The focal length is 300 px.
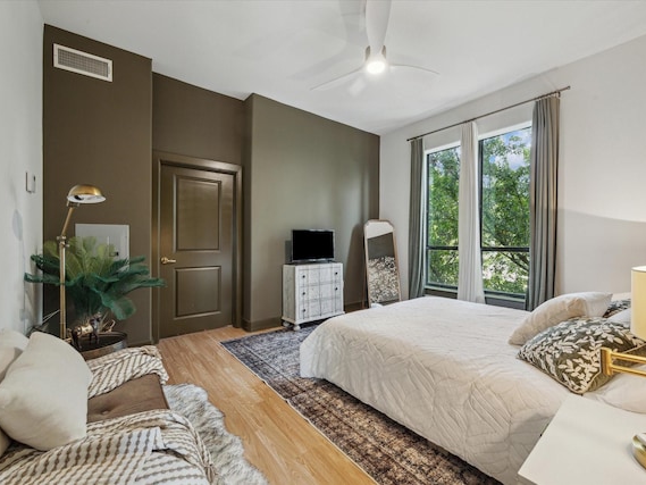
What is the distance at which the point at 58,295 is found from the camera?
2.62 m

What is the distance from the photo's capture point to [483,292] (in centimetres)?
366

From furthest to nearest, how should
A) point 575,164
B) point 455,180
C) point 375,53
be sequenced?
point 455,180
point 575,164
point 375,53

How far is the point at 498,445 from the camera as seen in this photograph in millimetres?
1306

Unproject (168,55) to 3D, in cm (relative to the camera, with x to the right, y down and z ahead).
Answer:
(-153, -187, 299)

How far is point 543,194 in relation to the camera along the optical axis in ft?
10.1

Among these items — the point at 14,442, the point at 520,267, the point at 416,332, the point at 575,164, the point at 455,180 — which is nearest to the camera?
the point at 14,442

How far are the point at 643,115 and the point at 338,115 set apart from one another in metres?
3.30

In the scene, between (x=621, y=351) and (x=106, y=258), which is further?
(x=106, y=258)

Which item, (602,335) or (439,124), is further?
(439,124)

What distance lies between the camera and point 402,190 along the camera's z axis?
4.79 meters

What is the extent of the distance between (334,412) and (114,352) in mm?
1484

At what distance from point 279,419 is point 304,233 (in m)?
2.52

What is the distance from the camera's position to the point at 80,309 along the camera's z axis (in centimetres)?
217

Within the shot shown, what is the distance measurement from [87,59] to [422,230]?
169 inches

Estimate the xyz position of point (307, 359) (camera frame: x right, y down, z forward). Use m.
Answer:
(-0.13, 0.96, 2.43)

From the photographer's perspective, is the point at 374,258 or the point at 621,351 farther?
the point at 374,258

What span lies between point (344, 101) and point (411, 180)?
5.08 ft

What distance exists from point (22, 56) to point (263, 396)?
277 centimetres

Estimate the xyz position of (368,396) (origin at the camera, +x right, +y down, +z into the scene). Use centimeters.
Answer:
(30, 102, 195)

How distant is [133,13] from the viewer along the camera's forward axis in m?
2.43

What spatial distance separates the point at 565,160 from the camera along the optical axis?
3.00 metres

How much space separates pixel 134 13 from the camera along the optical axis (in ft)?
7.98
